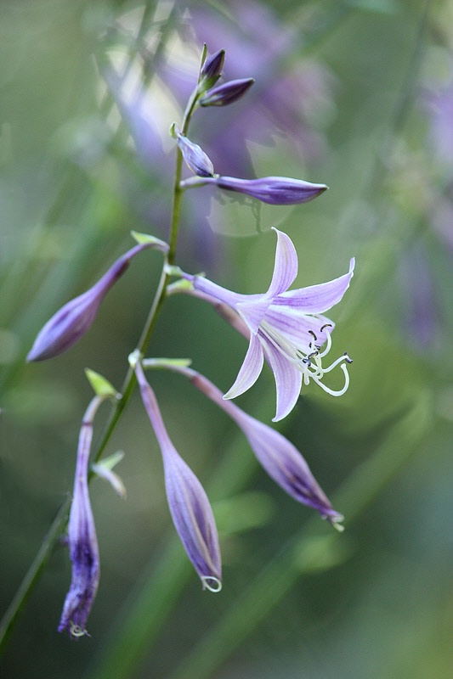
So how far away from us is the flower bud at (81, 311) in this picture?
That's 22.7 cm.
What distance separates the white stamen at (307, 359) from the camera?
About 23.7 cm from the camera.
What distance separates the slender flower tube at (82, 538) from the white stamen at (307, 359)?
About 6.0 cm.
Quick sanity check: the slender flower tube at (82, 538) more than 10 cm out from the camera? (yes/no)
yes
